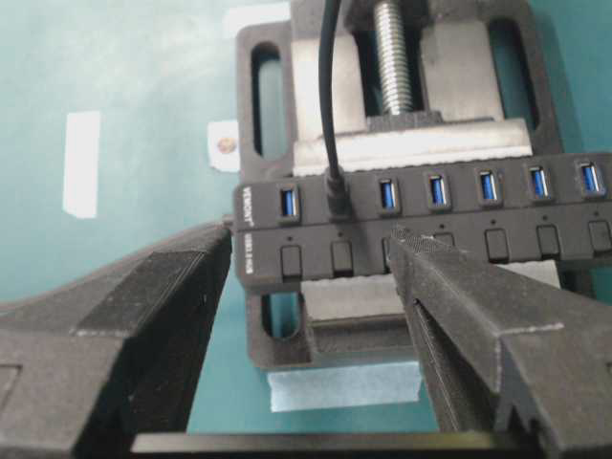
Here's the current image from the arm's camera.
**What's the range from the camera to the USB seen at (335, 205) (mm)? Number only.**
246

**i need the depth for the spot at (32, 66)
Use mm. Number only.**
358

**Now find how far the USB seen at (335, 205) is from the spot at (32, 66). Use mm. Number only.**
220

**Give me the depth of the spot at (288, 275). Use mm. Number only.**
251

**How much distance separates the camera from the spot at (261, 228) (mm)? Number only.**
257

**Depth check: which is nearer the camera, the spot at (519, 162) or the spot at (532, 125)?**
spot at (519, 162)

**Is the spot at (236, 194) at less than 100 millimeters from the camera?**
no

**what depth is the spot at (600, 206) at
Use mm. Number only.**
251

